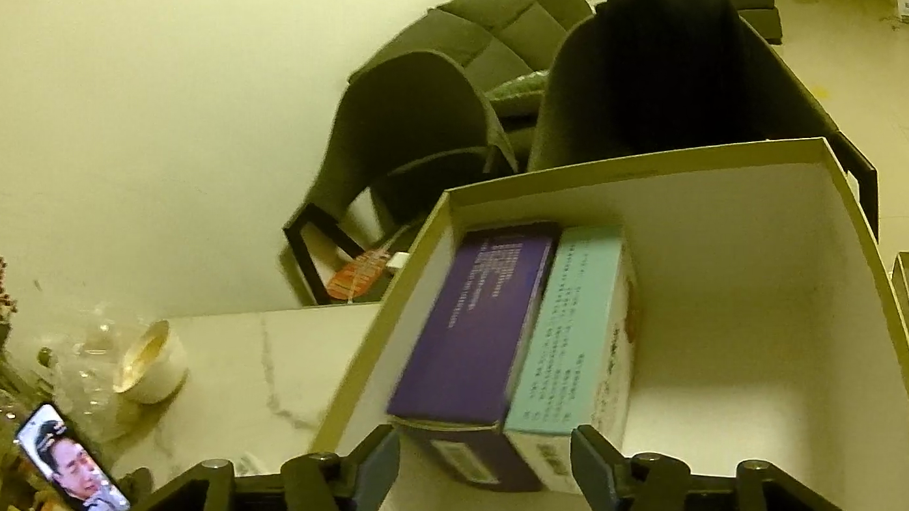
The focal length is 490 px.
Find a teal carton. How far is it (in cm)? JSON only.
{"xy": [579, 325], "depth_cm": 24.1}
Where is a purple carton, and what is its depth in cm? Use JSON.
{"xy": [480, 325], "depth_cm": 26.1}
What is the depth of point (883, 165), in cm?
127.6
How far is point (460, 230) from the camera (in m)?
0.323
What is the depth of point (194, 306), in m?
0.824
